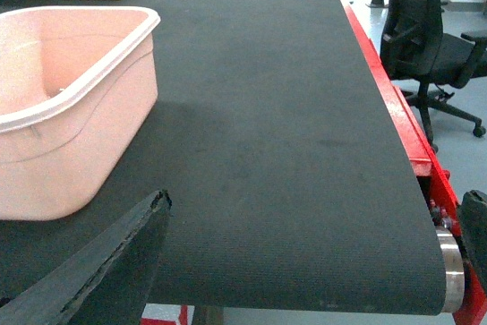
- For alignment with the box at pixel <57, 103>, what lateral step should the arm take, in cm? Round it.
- 20cm left
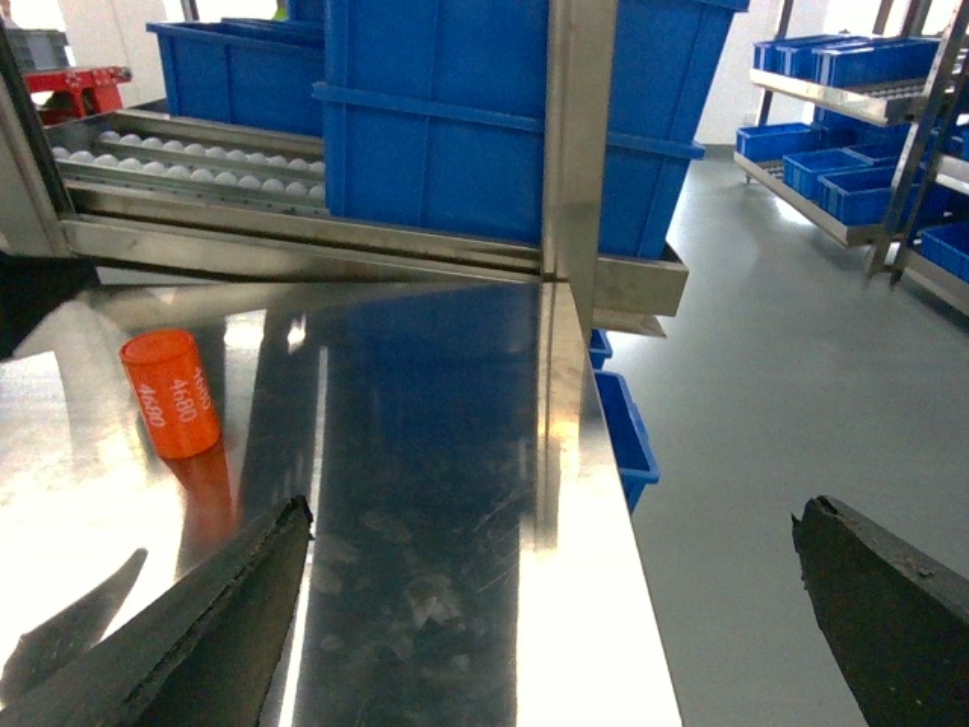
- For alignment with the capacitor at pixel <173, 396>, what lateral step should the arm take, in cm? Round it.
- 24cm left
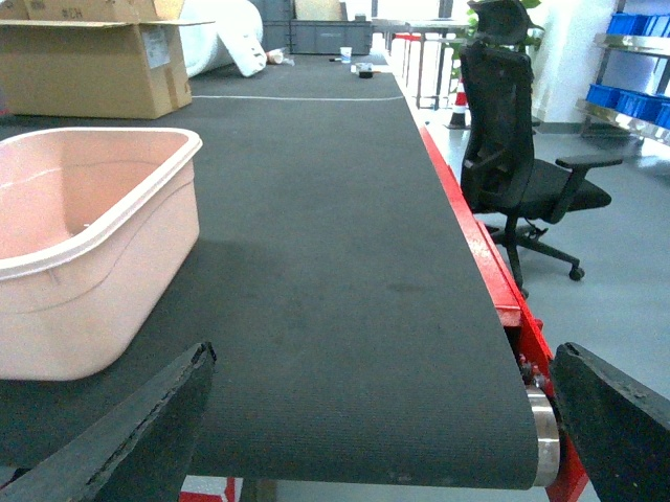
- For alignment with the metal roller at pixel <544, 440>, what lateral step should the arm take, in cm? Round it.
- 16cm right
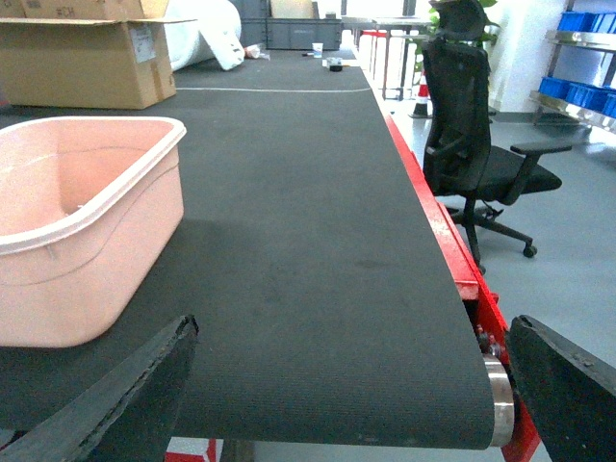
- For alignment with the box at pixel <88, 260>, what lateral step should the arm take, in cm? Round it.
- 21cm left
